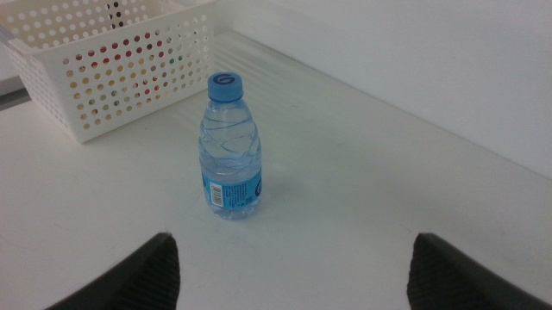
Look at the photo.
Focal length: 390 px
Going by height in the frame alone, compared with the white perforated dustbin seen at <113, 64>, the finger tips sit lower.
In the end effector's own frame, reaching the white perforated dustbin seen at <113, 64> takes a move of 8 inches left, 0 inches up and 16 inches forward.
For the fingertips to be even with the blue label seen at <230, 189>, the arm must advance 10 inches.
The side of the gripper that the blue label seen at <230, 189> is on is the left.
